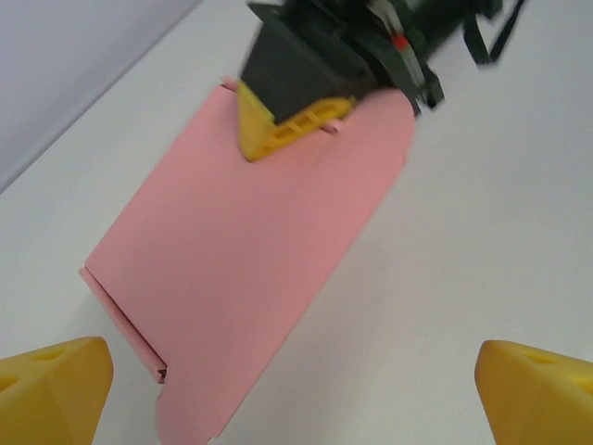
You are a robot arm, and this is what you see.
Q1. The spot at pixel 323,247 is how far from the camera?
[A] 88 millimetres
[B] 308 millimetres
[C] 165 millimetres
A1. C

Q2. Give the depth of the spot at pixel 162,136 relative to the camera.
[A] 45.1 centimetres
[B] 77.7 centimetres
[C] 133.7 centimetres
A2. A

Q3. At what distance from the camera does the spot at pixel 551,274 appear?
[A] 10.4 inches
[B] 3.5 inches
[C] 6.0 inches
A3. A

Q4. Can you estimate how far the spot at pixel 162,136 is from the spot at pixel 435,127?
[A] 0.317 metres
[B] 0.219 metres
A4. A

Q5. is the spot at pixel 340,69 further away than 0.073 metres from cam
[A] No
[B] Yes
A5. B

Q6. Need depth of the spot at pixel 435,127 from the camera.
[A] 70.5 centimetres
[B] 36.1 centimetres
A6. B

